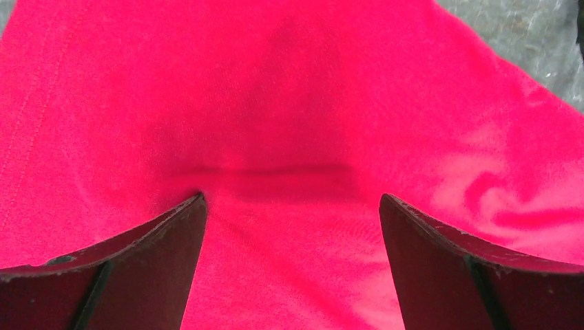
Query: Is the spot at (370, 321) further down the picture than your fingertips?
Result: Yes.
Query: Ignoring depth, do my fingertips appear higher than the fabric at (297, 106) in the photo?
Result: No.
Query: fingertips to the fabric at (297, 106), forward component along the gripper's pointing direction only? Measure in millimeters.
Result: Something like 36 millimeters.
